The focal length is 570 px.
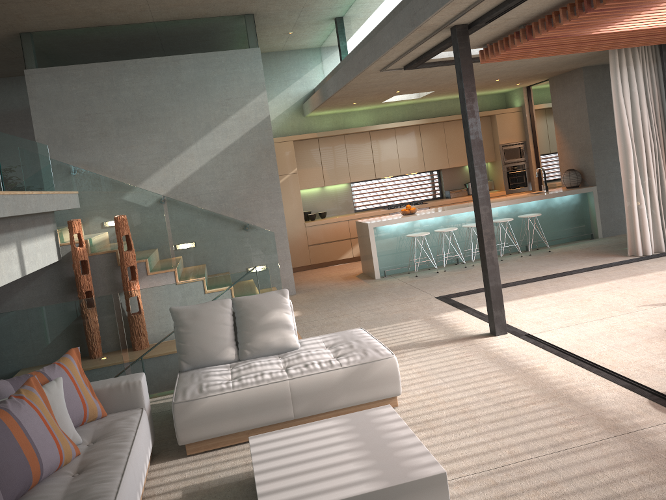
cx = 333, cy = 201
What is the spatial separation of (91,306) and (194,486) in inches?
83.8

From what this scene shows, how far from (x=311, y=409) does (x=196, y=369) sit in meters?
1.04

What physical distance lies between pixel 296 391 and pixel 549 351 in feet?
7.42

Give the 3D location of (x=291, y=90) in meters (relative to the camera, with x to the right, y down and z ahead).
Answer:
(-0.84, -2.21, 11.45)

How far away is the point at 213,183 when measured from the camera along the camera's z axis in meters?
8.56

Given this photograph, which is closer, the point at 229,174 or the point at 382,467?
the point at 382,467

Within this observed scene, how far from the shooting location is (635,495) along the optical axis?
278cm

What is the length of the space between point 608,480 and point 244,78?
280 inches

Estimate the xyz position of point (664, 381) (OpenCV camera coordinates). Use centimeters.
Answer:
(232, 126, 402)

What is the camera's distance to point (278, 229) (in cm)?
877

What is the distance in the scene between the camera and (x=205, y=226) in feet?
23.8

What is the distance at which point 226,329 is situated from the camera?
4533 millimetres

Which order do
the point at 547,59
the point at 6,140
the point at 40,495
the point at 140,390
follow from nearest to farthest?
the point at 40,495 < the point at 140,390 < the point at 6,140 < the point at 547,59

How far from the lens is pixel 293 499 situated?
8.93 ft

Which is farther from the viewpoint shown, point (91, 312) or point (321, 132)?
point (321, 132)

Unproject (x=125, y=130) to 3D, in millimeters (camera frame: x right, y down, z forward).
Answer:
(-2997, -1026, 8290)

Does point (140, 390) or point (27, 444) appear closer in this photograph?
point (27, 444)

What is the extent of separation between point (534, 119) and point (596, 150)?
2067 millimetres

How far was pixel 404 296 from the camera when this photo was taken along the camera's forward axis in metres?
7.65

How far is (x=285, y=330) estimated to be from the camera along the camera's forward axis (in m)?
4.59

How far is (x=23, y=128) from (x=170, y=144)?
386 cm

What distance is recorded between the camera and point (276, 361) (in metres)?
4.36

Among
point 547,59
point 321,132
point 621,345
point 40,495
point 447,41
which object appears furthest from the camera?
point 321,132
